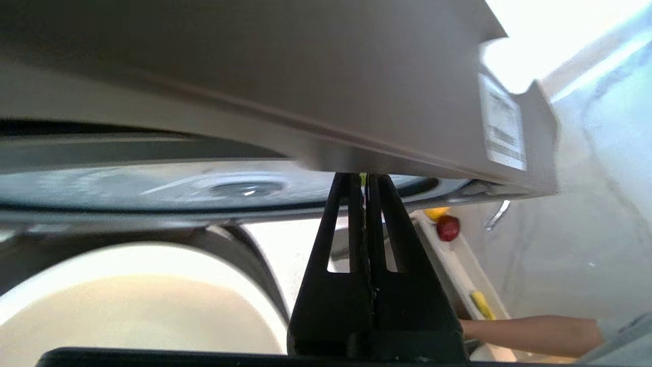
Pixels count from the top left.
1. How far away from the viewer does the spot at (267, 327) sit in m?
0.317 m
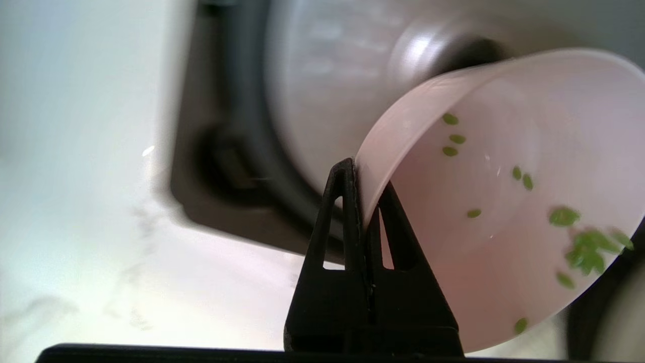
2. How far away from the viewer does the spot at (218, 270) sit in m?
0.424 m
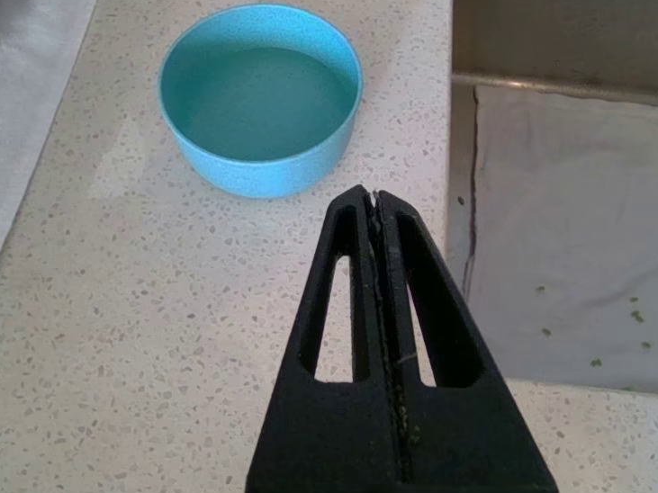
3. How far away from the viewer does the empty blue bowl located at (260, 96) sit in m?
0.356 m
